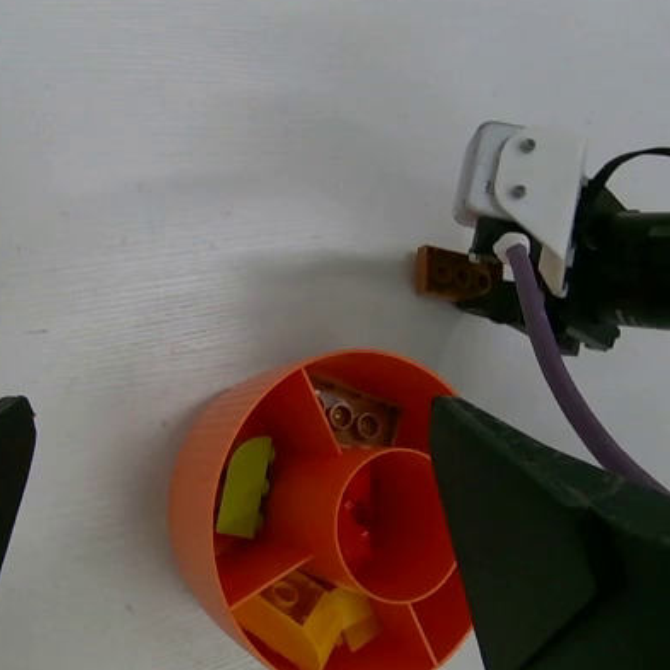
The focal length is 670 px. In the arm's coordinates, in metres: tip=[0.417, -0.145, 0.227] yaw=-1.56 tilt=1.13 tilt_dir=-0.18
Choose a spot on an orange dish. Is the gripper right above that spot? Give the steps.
Orange dish: pixel (196, 508)
Where the gripper would land: (89, 449)
Offset right in the picture ≈ 0.035 m
Offset up in the picture ≈ -0.027 m
Picture right, in the arm's axes = (cos(yaw), sin(yaw)) = (cos(-1.56), sin(-1.56)) = (0.011, -1.000)
Picture up, in the arm's axes = (-sin(yaw), cos(yaw)) = (1.000, 0.011)
Move = offset right * picture right + offset up * picture up = 0.035 * (0.011, -1.000) + (-0.027) * (1.000, 0.011) = (-0.027, -0.035) m
Target = tip + move = (0.417, -0.145) + (-0.027, -0.035) = (0.390, -0.180) m
Distance to move = sqrt((-0.027)^2 + (-0.035)^2) = 0.044 m
Lined up (within 0.02 m)? 0.044 >= 0.02, so no
